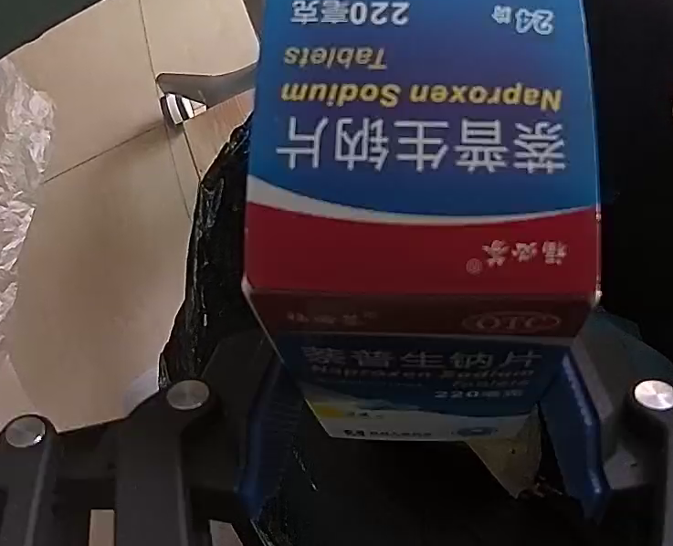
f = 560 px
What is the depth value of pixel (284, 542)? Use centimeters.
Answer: 13.3 cm
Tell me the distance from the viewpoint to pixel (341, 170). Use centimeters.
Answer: 6.7 cm
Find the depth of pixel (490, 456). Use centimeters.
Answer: 26.0 cm
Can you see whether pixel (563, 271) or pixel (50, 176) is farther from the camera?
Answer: pixel (50, 176)
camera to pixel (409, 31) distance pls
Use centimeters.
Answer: 6.6 cm
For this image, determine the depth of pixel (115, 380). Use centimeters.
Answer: 84.6 cm
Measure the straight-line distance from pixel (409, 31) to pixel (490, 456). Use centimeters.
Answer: 23.8 cm
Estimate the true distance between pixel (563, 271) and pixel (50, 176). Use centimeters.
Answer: 110.4 cm
